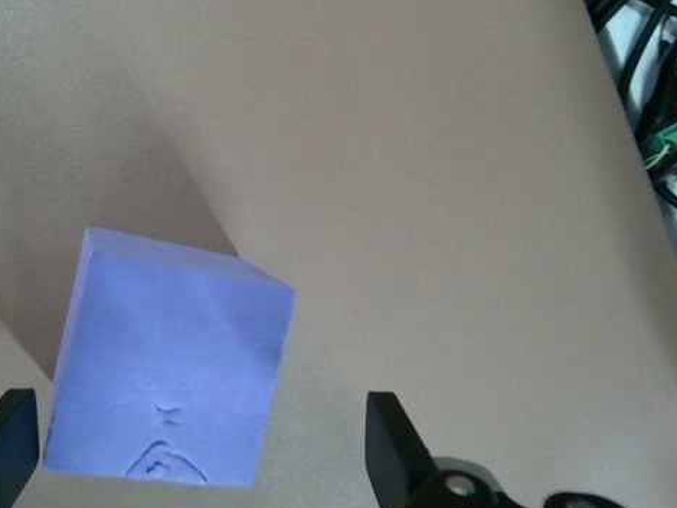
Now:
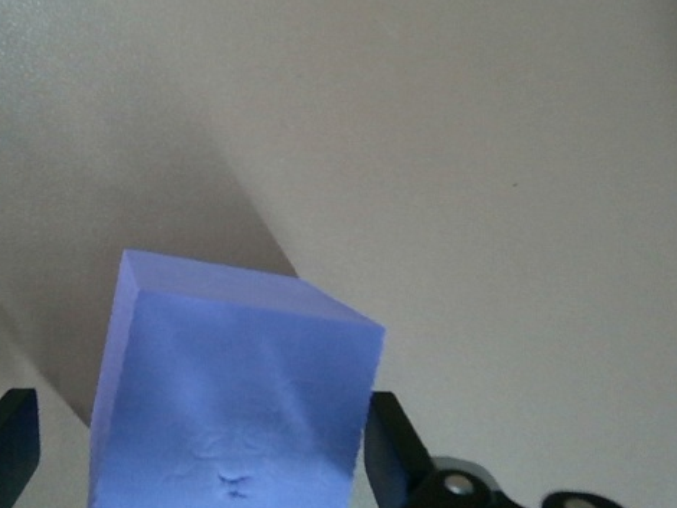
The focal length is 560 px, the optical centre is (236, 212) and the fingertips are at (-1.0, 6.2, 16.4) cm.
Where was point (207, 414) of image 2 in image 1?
[147, 355]
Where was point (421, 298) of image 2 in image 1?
[347, 278]
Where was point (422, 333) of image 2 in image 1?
[348, 308]
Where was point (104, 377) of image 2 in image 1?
[66, 331]
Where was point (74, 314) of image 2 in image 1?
[42, 281]
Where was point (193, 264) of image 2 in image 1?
[146, 240]
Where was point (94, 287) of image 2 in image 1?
[60, 257]
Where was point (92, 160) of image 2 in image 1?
[62, 148]
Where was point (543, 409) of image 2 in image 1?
[453, 379]
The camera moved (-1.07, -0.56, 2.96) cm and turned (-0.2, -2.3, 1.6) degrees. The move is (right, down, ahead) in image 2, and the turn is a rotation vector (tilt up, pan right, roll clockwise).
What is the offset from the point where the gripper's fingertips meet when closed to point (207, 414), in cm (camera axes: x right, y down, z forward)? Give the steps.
Match in image 1: (147, 355)
Lens distortion: small
With the camera's turn undone = (147, 355) rotated by (0.2, 2.3, -1.6) degrees = (174, 354)
Disparity in y = 354 - 414 = -60 px
Pixels from centre = 354 - 212 = 142 px
Depth = (focal length · move down - pixels from centre · move ahead) / disparity = (560 · (-0.56) - 142 · 2.96) / (-60) = (-313.6 - 420.32) / (-60) = -733.92 / (-60) = 12.2 cm
Right of the camera = (x - centre x) · depth / focal length = (207 - 236) · 12.2 / 560 = -0.6 cm
Down from the camera = (y - centre y) · depth / focal length = (414 - 212) · 12.2 / 560 = 4.4 cm
From the fingertips = (right, down, depth) - fingertips = (-0.6, 4.4, 12.2) - (-1.0, 6.2, 16.4) = (0.4, -1.8, -4.2) cm
Is that point where the fingertips would close? no
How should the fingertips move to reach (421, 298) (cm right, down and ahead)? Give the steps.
Match in image 1: (347, 278)
Lens distortion: small
With the camera's turn undone = (347, 278) rotated by (0.2, 2.3, -1.6) degrees = (372, 273)
Disparity in x = 372 - 421 = -49 px
Pixels from centre = 372 - 236 = 136 px
Depth = (focal length · move right - pixels from centre · move ahead) / disparity = (560 · (-1.07) - 136 · 2.96) / (-49) = (-599.2 - 402.56) / (-49) = -1001.76 / (-49) = 20.4 cm
Right of the camera = (x - centre x) · depth / focal length = (421 - 236) · 20.4 / 560 = 6.7 cm
Down from the camera = (y - centre y) · depth / focal length = (298 - 212) · 20.4 / 560 = 3.1 cm
From the fingertips = (right, down, depth) - fingertips = (6.7, 3.1, 20.4) - (-1.0, 6.2, 16.4) = (7.7, -3.1, 4.0) cm
Is that point where the fingertips would close? no
